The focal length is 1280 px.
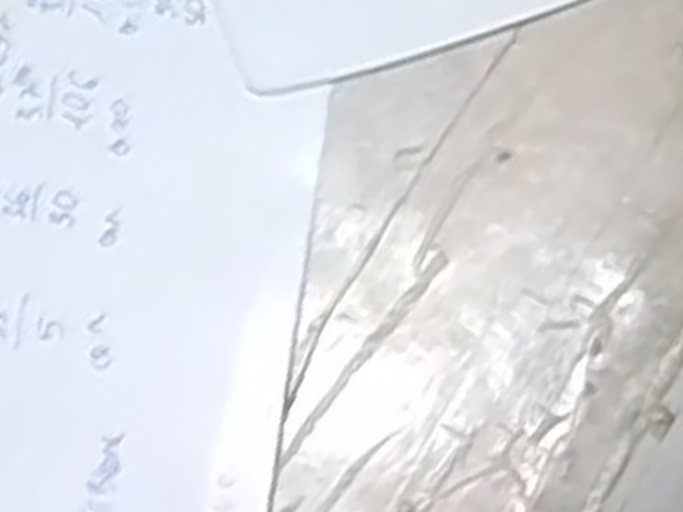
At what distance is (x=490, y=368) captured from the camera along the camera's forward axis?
0.30m

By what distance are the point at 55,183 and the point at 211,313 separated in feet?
0.17

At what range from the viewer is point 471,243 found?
1.012 feet

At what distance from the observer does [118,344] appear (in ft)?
1.02

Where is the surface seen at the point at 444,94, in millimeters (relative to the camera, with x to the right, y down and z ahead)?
(25, -40, 314)

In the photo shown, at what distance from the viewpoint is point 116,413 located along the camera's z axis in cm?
30.8

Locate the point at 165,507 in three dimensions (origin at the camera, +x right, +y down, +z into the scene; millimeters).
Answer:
(-40, 58, 302)

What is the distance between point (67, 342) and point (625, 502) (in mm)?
137

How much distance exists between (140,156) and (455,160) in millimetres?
78

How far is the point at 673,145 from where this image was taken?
305mm

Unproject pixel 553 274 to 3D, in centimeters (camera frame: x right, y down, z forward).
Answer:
(5.1, 0.4, 30.4)

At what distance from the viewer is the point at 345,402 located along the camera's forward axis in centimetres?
30.5

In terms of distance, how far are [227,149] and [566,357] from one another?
0.10 m

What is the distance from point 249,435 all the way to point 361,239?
0.175 ft

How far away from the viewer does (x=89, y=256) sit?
318mm

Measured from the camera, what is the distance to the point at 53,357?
0.31 metres

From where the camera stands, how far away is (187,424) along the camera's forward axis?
30.6 centimetres

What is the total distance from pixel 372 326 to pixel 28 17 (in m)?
0.12
